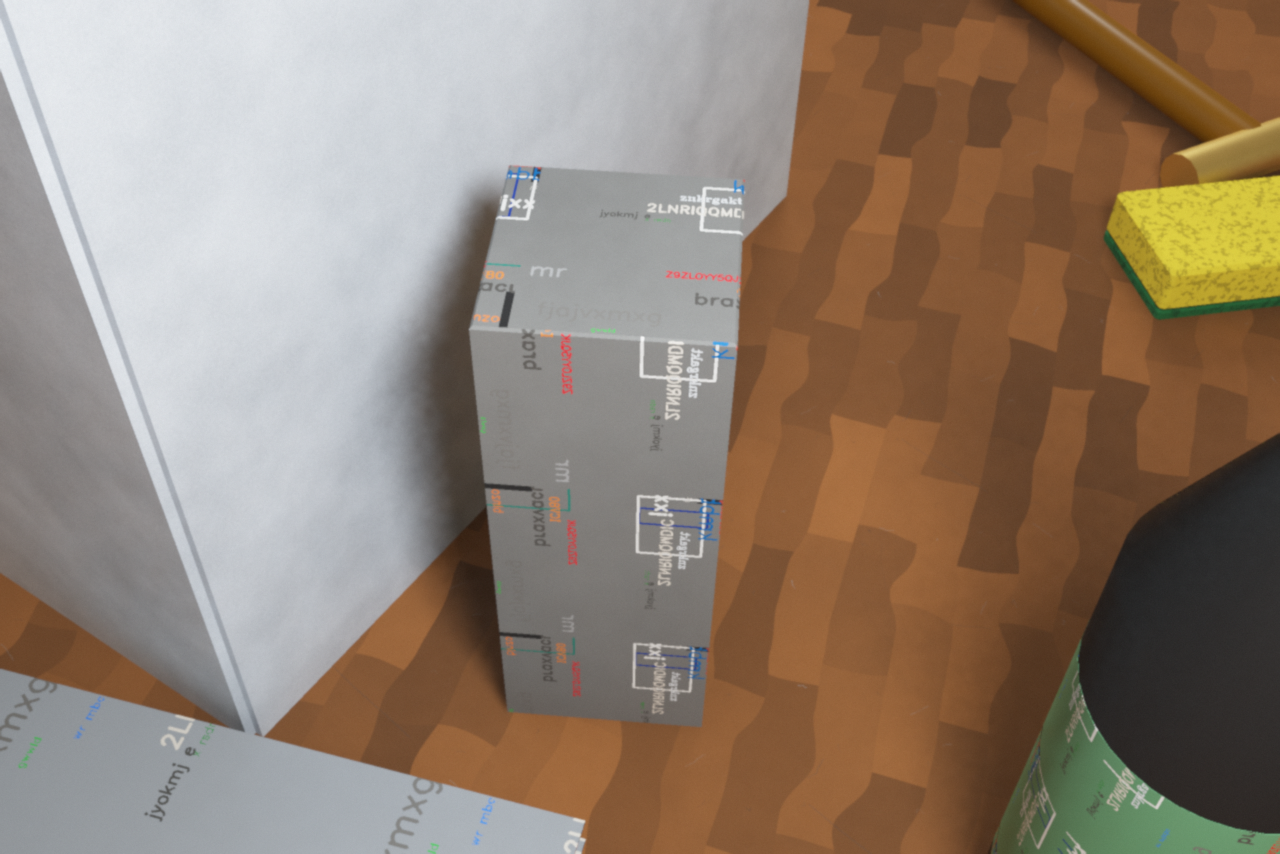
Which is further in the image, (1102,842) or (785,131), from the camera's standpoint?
(785,131)

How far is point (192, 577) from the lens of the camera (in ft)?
1.41

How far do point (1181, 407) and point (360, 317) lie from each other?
1.257 feet

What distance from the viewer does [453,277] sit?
48.0cm

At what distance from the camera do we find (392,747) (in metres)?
0.50

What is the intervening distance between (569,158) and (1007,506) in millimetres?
236

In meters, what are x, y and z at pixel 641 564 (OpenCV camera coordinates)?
(0.000, 0.044, 0.438)

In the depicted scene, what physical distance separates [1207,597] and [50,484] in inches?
13.76

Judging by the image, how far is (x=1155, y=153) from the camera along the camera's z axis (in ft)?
2.49

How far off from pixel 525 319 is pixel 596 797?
199mm

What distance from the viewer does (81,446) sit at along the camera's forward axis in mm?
410

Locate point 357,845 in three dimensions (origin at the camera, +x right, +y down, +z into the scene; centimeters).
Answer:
(-9.4, 13.9, 45.8)

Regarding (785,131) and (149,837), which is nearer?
(149,837)

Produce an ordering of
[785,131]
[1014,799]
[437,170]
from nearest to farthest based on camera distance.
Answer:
[1014,799] < [437,170] < [785,131]

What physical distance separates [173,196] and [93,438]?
90 millimetres

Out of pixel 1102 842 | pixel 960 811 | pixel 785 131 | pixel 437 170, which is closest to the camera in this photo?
pixel 1102 842

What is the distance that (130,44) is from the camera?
12.54 inches

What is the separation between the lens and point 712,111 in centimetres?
60.5

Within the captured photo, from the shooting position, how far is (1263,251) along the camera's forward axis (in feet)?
2.15

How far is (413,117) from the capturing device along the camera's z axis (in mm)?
422

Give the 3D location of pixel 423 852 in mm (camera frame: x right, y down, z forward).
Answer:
(-72, 141, 456)

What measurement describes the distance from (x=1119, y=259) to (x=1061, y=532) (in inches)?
7.31
